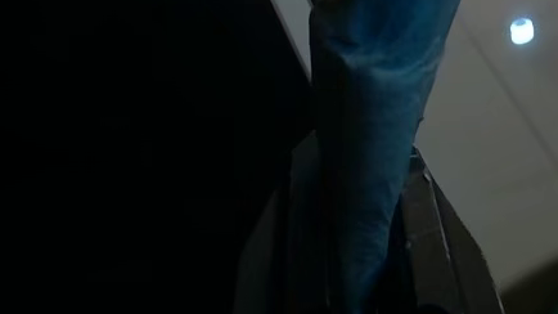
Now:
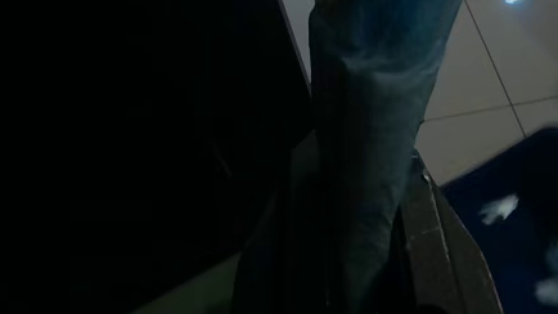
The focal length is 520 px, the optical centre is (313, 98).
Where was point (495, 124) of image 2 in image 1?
[547, 191]
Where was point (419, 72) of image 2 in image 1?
on the gripper
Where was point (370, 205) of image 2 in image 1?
on the gripper
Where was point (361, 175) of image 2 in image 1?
on the gripper
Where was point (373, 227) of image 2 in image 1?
on the gripper
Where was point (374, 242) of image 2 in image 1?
on the gripper
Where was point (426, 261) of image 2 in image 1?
on the gripper
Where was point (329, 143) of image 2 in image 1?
on the gripper
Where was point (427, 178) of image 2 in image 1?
on the gripper
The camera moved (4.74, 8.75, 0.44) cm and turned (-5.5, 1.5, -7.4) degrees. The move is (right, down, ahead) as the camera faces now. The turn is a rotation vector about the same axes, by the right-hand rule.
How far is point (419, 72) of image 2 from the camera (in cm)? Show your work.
In image 1: it moves with the camera, so can't triangulate
Depth ≈ 6.2 cm
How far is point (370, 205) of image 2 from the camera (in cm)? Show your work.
In image 1: it moves with the camera, so can't triangulate
Depth ≈ 6.7 cm
